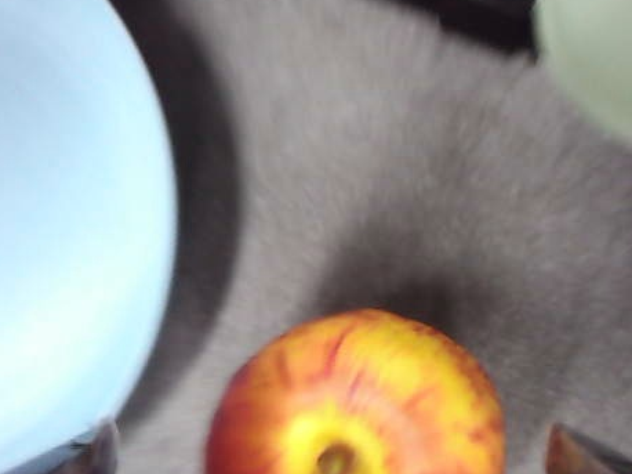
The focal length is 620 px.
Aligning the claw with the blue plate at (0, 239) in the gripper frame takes 11 centimeters left and 2 centimeters up.
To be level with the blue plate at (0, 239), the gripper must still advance 8 centimeters.
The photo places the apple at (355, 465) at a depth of 13 centimeters.
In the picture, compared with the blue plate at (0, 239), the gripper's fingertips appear lower.
